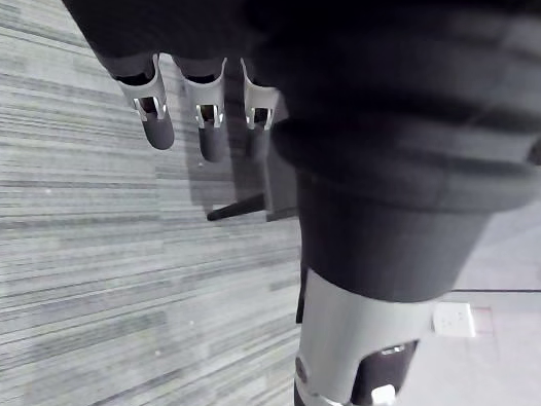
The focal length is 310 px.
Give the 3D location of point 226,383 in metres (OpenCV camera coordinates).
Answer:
(-0.113, 0.466, 0.800)

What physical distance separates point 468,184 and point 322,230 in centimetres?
2.7

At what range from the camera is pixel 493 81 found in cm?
4.8

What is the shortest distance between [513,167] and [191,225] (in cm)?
77.6

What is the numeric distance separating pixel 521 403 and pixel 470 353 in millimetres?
139

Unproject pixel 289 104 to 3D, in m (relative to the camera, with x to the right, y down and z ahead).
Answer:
(0.004, -0.020, 0.063)

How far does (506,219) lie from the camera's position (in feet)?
2.43

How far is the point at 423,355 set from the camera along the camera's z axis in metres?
0.89

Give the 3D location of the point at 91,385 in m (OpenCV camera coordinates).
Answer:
(-0.333, 0.339, 0.576)

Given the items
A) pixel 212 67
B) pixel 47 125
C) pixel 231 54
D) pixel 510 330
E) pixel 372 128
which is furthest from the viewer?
pixel 510 330

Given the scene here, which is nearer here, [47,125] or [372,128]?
[372,128]

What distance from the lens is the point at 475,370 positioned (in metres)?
0.80

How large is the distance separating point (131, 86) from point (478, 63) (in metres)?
0.12

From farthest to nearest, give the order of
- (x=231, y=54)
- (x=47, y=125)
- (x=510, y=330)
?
(x=510, y=330)
(x=47, y=125)
(x=231, y=54)

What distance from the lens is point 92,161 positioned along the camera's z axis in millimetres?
632

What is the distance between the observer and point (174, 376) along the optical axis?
69.8 cm

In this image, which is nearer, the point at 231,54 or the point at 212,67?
the point at 231,54

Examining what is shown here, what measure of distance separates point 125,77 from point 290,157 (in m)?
0.08

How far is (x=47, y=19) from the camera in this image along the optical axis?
0.60m

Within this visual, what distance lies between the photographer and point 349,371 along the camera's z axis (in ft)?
0.23

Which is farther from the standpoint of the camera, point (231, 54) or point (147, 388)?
point (147, 388)

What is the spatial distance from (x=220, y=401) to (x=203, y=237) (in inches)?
16.09

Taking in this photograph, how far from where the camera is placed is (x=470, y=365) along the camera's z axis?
803 mm
